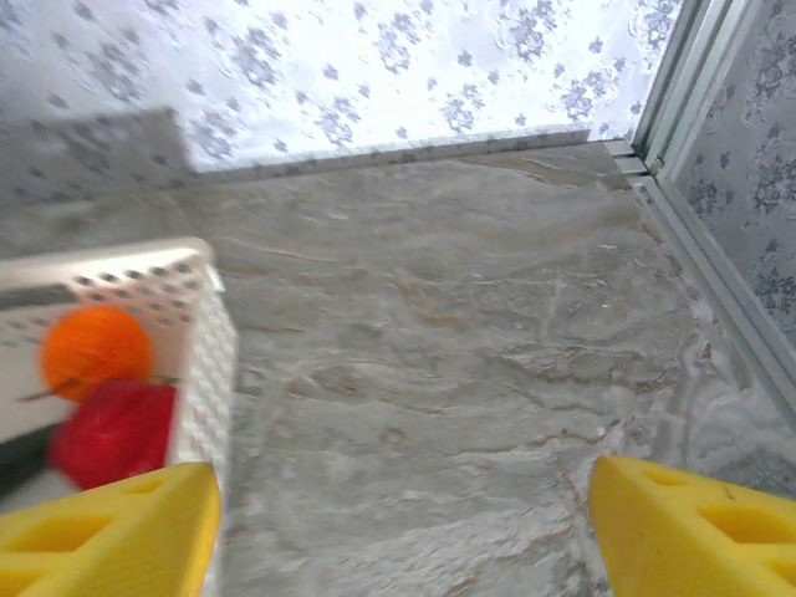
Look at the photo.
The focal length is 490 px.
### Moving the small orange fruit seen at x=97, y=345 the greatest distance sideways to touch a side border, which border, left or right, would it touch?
right

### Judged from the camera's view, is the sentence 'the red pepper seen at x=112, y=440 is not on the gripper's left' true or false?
false

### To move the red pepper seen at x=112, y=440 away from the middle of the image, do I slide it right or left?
left

